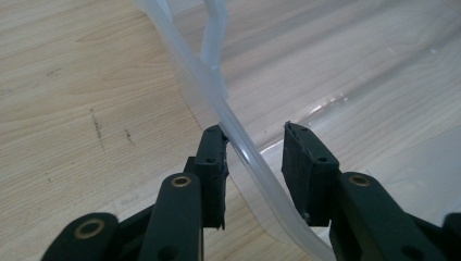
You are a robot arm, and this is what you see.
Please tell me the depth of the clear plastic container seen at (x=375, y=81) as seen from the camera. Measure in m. Around 0.218 meters
